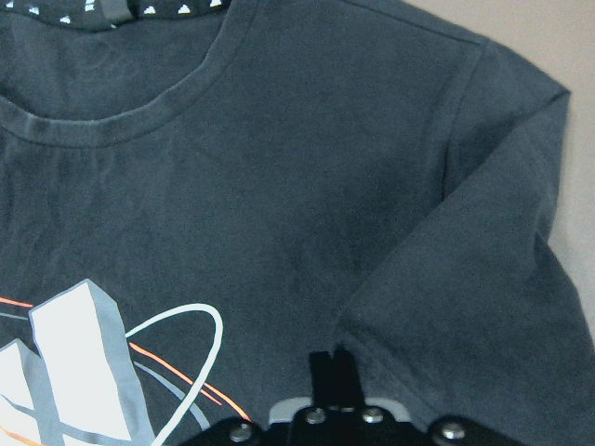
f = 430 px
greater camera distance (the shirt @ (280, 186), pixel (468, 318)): shirt @ (280, 186)
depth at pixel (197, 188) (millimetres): 244
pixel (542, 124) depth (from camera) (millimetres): 219
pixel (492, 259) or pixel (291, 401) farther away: pixel (492, 259)
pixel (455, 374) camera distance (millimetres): 189
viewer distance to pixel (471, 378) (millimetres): 191
